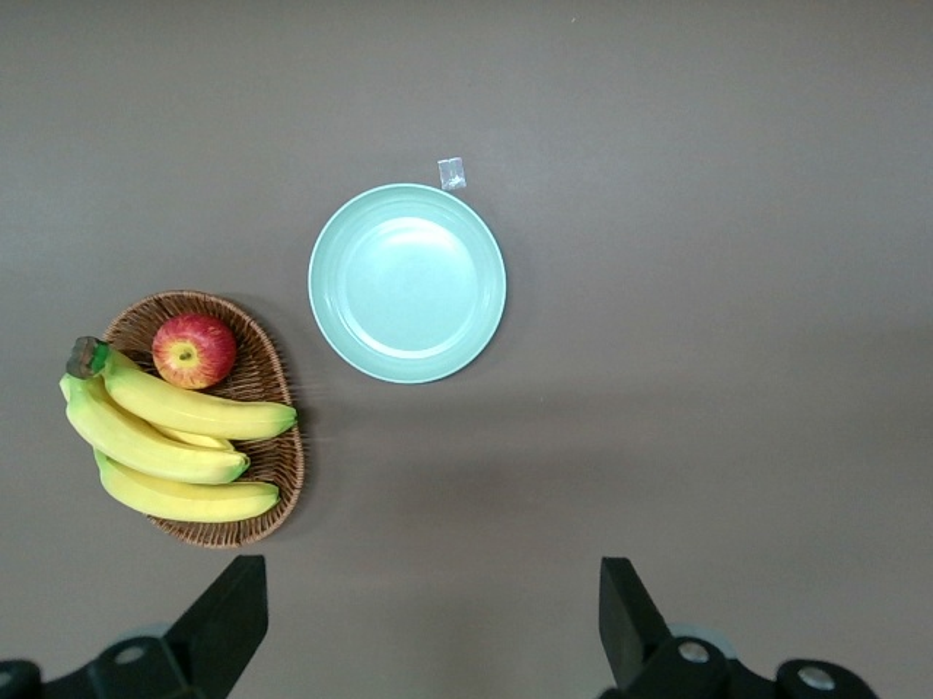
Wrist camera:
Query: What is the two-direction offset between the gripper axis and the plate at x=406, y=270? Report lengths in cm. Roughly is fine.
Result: It's 6 cm to the left and 11 cm up.
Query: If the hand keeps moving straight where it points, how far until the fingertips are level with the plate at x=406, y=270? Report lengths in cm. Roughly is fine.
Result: Around 43 cm forward.
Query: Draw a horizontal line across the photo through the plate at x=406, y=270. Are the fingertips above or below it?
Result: In the photo, the fingertips are below the plate at x=406, y=270.
